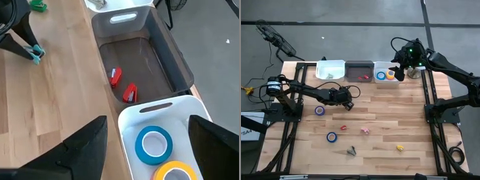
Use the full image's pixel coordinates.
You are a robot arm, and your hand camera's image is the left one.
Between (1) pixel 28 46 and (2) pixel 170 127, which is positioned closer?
(2) pixel 170 127

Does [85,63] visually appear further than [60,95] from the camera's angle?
Yes

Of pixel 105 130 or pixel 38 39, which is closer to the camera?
pixel 105 130

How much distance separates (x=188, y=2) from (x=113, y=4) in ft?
5.288

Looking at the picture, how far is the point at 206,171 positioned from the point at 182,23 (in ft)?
5.962

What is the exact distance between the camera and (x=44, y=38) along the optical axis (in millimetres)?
453

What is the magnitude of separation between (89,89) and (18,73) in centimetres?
14.3

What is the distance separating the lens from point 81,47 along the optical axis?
0.447 m

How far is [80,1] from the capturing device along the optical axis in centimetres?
51.5

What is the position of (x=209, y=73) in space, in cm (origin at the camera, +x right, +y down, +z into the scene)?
(69.1, -12.7, 150.2)

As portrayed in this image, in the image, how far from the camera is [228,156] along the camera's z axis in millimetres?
68

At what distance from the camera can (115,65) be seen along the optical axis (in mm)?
431

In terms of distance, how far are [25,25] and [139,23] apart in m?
0.229

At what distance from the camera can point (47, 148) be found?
347 mm

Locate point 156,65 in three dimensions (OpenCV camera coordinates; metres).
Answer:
(0.081, -0.054, 0.436)

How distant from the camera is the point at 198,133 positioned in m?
0.090

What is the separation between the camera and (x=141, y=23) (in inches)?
17.80
